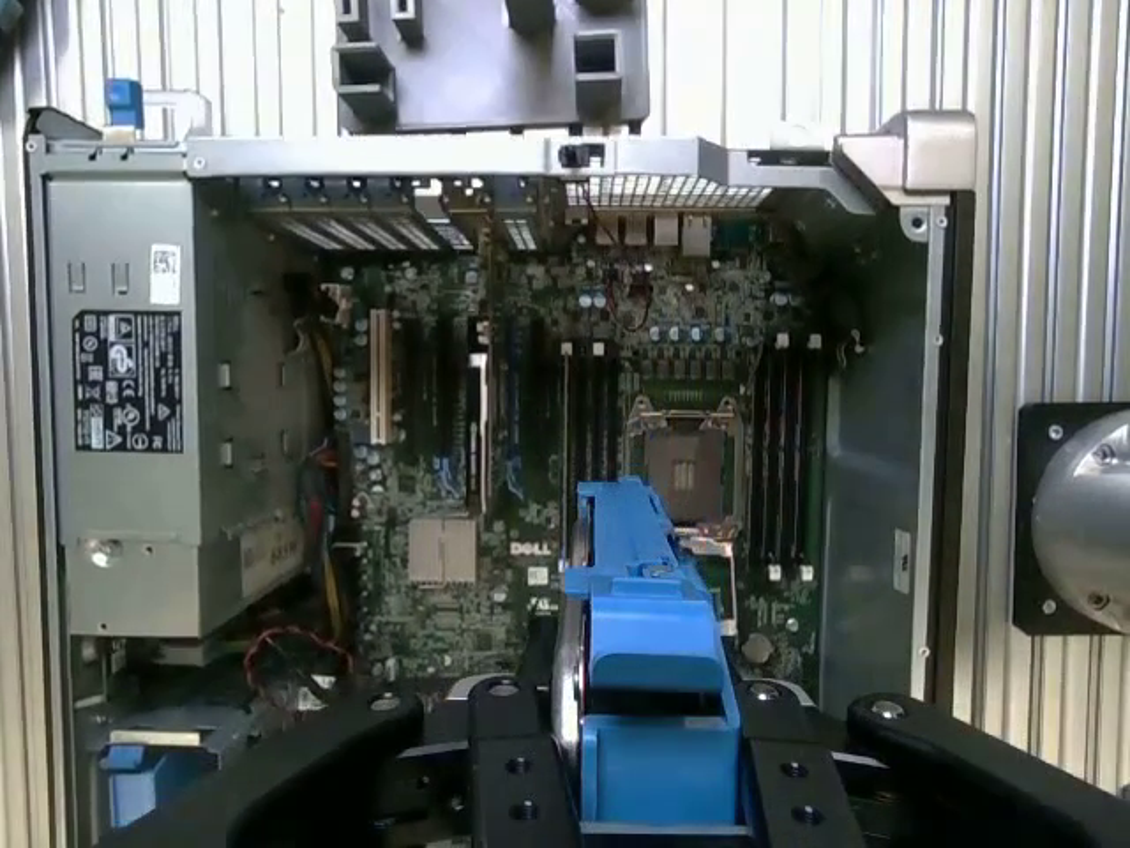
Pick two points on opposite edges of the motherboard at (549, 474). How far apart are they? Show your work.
True size ≈ 31.7 cm
Edge pixels: (343, 490), (822, 453)
Size in pixels = √((822 - 343)² + (490 - 453)²) = 480 px
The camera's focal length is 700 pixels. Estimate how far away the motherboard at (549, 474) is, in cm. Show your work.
Distance = focal length · true size / size in pixels = 700 · 31.7 / 480 = 46.2 cm
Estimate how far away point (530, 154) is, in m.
0.299
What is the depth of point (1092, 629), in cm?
47.6
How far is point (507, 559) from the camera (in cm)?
46.6
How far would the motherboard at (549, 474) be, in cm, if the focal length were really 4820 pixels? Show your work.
Distance = focal length · true size / size in pixels = 4820 · 31.7 / 480 = 318.3 cm
